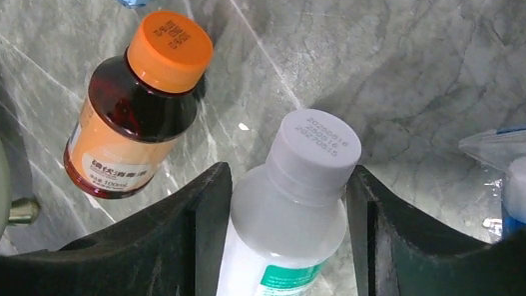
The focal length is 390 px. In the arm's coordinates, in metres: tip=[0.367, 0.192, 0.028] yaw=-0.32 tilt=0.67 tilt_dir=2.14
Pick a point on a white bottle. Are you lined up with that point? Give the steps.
White bottle: at (289, 224)
Spot straight below the gripper: (296, 170)
Offset right in the image: about 0.011 m
Offset up in the image: about -0.005 m
Image right, in the arm's axes = (cos(yaw), sin(yaw)) = (cos(-0.32), sin(-0.32)) = (0.949, -0.315)
Image up, in the arm's axes = (-sin(yaw), cos(yaw)) = (0.315, 0.949)
Move = offset right * image right + offset up * image up = 0.011 * (0.949, -0.315) + (-0.005) * (0.315, 0.949) = (0.009, -0.008) m
Target = tip + move = (0.367, 0.192) + (0.009, -0.008) = (0.376, 0.184) m
Length of the move = sqrt(0.009^2 + (-0.008)^2) = 0.012 m
Lined up (within 0.02 m)? 0.012 < 0.02, so yes
